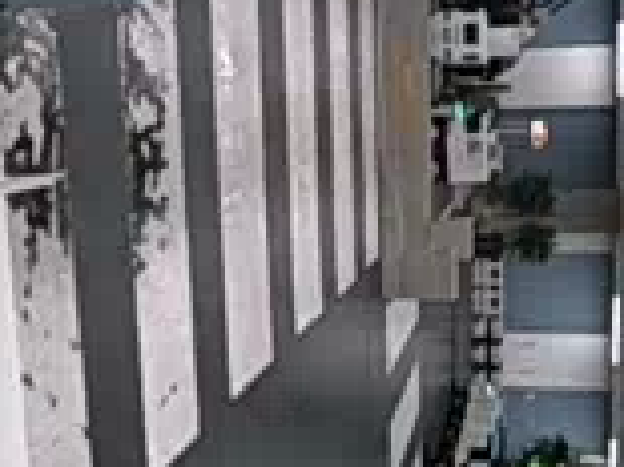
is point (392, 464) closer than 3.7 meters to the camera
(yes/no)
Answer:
No
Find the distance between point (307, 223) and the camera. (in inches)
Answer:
172.1 inches
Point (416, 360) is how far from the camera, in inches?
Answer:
334.8 inches
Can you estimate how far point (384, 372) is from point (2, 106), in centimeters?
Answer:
518.4 centimeters
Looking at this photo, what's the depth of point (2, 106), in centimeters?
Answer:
184.6 centimeters
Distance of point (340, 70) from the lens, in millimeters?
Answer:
5148 millimeters
